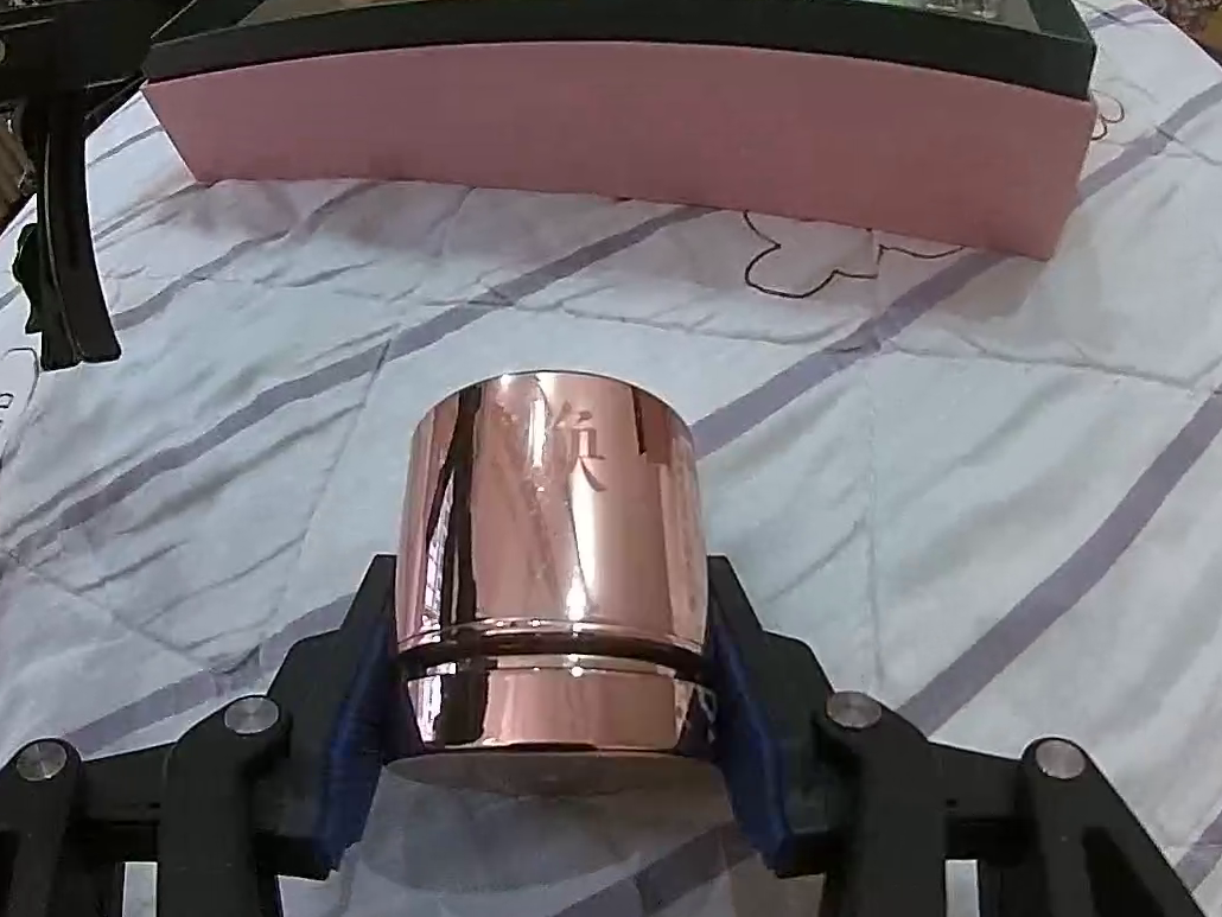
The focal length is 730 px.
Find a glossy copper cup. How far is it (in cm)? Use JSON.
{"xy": [548, 596], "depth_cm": 8.4}
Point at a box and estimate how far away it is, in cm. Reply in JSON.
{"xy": [924, 125], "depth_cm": 13.5}
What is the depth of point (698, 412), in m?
0.143
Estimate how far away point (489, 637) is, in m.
0.083
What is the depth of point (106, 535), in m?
0.150
